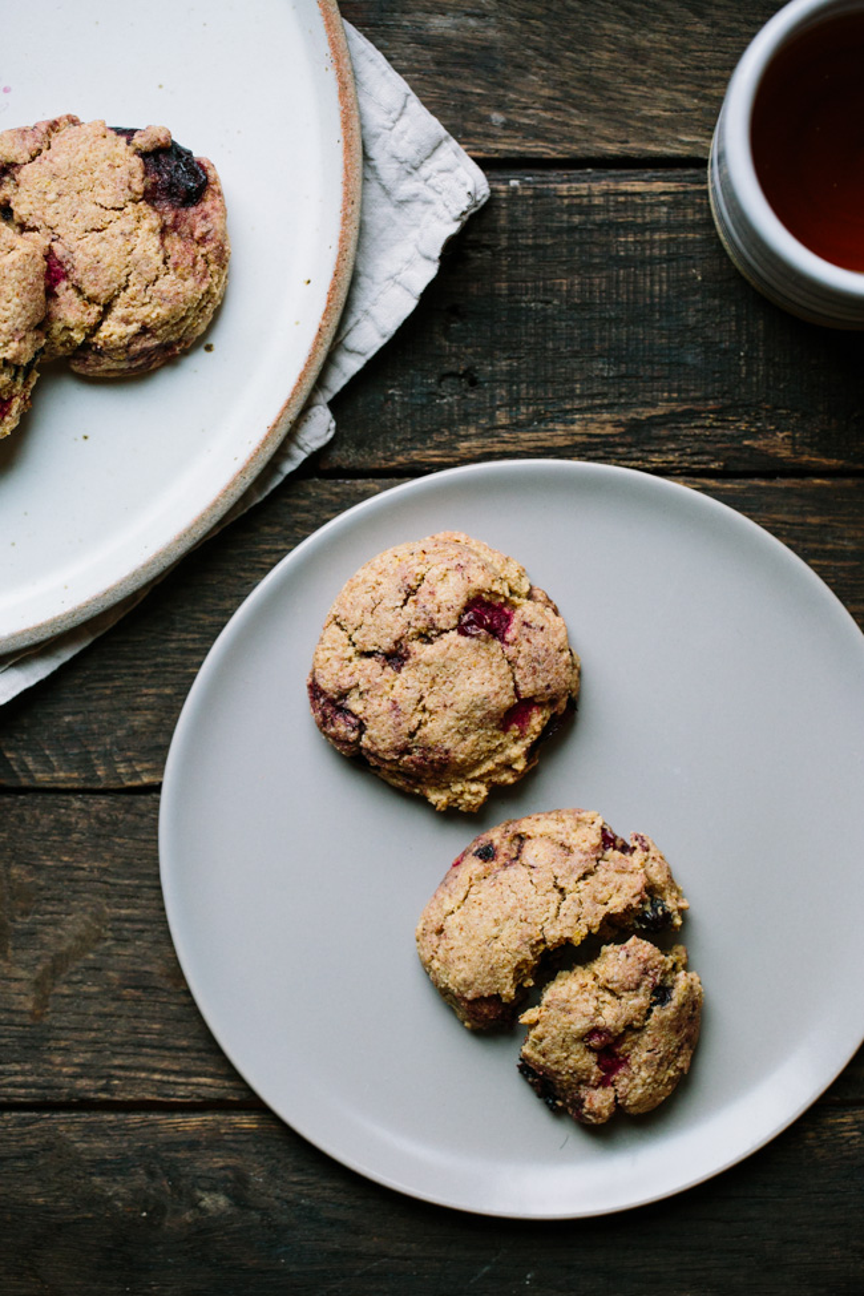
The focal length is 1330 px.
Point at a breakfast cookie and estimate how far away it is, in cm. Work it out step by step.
Position in the image: (441, 670)
Edge pixels: (420, 540), (465, 808)
Size in the image = sqrt((465 - 420)**2 + (808 - 540)**2) = 272 px
Physical size ~ 7.6 cm
Distance = focal length * physical size / size in the image = 1330 * 7.6 / 272 = 37.2 cm
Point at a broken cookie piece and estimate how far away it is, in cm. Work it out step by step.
Position in the image: (536, 905)
Edge pixels: (424, 967), (653, 844)
Size in the image = sqrt((653 - 424)**2 + (967 - 844)**2) = 260 px
Physical size ~ 7.2 cm
Distance = focal length * physical size / size in the image = 1330 * 7.2 / 260 = 36.8 cm
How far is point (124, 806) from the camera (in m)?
0.41
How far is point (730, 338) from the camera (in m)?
0.40
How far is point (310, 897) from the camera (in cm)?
39.1
